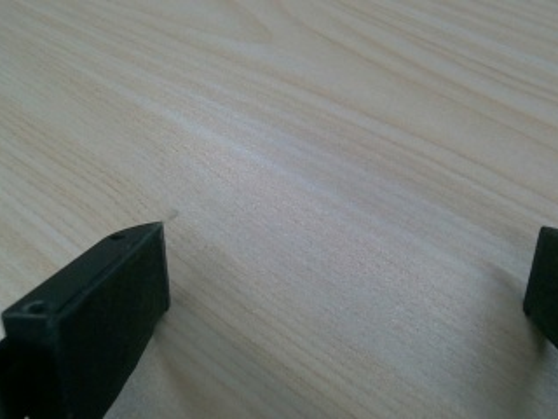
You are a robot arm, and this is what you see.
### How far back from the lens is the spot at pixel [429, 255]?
Roughly 10.1 centimeters.

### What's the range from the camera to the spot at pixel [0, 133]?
Roughly 13.1 centimeters.

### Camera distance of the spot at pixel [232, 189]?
Roughly 11.5 centimeters.

